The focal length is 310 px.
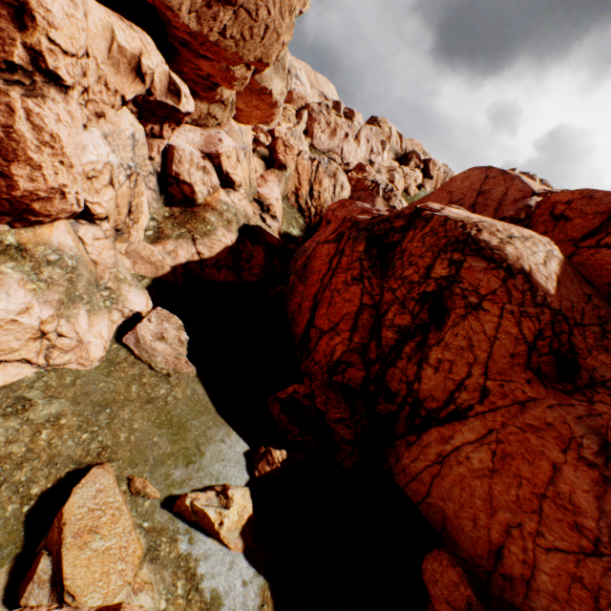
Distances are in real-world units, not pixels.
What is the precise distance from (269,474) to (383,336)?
773cm

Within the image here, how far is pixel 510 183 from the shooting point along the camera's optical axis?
35.1 meters

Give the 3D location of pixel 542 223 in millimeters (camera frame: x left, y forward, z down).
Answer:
(-16745, 21562, -5761)

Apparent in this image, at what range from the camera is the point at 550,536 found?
10492mm

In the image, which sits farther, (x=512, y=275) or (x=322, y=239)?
(x=322, y=239)

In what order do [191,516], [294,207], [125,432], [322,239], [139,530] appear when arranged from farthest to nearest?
[294,207], [322,239], [125,432], [191,516], [139,530]

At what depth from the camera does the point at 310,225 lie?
3769 cm

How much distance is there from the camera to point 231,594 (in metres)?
8.52

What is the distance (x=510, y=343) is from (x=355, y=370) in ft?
22.3

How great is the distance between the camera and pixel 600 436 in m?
11.2

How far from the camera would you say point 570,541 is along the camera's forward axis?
10.2 m

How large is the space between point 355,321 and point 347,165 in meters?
41.9

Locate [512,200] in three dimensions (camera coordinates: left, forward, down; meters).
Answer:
(-22.05, 32.59, -11.15)

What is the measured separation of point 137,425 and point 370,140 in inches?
2478

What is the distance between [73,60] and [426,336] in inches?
632

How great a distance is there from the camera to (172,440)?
11.2 meters

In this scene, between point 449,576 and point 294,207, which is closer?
point 449,576

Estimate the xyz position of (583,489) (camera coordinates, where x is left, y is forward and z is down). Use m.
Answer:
(-9.59, 10.53, 6.34)

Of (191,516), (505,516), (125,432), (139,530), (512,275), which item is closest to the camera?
(139,530)

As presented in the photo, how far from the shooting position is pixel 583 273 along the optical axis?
1759cm

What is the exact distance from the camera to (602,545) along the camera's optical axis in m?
9.80

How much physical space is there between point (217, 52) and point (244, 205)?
1133cm

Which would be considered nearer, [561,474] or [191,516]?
[191,516]
